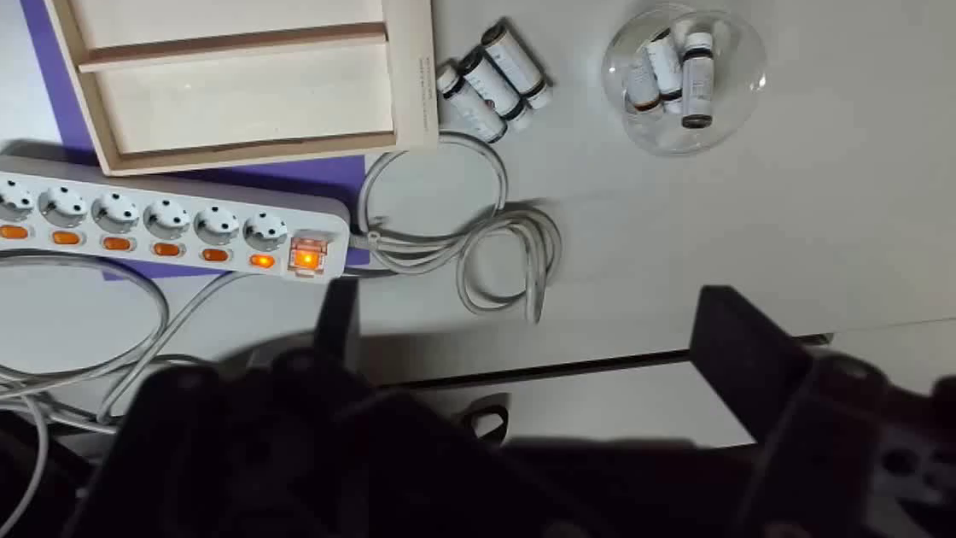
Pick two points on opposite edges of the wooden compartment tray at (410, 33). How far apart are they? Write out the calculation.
True size ≈ 28.6 cm
Edges: (66, 61), (432, 28)
Apparent size = sqrt((432 - 66)^2 + (61 - 28)^2) = 367 px
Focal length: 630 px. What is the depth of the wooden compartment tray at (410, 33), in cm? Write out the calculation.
Depth = focal length * true size / apparent size = 630 * 28.6 / 367 = 49.1 cm
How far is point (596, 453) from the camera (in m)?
0.10
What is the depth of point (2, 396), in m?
0.65
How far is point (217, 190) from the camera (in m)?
0.55
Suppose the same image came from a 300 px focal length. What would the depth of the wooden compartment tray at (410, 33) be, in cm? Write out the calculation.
Depth = focal length * true size / apparent size = 300 * 28.6 / 367 = 23.4 cm
